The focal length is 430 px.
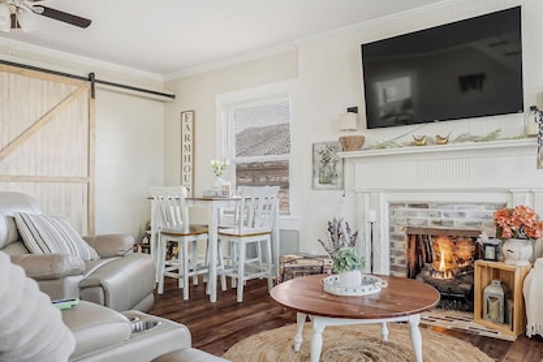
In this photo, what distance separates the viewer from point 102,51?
5.23 metres

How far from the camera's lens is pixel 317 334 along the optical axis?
2054 mm

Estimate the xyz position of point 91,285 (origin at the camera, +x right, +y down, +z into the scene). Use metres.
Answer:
(-1.12, 0.66, 2.81)

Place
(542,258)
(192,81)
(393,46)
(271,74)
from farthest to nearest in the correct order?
(192,81) → (271,74) → (393,46) → (542,258)

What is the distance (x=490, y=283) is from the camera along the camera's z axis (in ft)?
9.71

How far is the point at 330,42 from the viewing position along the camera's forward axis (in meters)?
4.38

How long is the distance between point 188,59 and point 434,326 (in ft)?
13.7

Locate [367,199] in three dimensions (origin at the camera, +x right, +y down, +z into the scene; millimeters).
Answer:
(910, 179, 3950)

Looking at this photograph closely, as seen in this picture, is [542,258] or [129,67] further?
[129,67]

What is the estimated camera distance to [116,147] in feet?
18.7

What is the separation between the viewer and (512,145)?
3078 millimetres

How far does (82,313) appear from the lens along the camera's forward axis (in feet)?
4.95

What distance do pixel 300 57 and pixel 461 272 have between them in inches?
107

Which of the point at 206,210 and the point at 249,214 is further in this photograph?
the point at 206,210

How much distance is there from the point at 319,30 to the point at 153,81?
9.15ft

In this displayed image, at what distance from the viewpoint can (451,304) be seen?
11.0 feet

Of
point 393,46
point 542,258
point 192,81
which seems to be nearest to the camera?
point 542,258

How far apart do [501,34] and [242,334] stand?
2955 mm

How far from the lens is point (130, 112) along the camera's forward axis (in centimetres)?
587

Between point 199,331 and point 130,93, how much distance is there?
3.73 meters

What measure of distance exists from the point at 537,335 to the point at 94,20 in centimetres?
452

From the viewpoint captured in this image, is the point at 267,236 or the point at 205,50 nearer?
the point at 267,236

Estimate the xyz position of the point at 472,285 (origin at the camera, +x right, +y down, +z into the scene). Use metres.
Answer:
(1.64, 0.85, 3.31)
